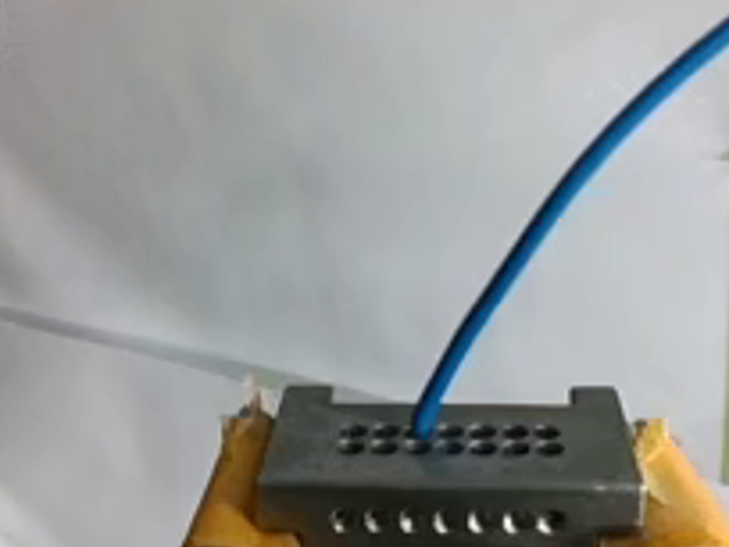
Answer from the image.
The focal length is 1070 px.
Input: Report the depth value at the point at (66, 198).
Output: 46.9 centimetres
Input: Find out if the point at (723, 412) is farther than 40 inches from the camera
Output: no
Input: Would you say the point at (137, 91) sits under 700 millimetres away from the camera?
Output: yes
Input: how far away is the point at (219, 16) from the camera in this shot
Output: 40.3 centimetres
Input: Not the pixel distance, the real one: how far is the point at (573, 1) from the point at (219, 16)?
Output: 13.4 centimetres
